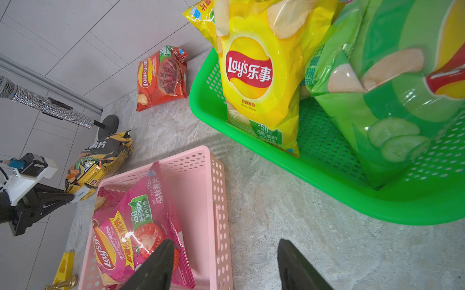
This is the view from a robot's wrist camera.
### Would the magenta bag at <134, 222> mostly fit inside a crop of the image's left half?
Yes.

### If this photo were flipped vertically, which side would the magenta bag at <134, 222> be on, left or right?
Left.

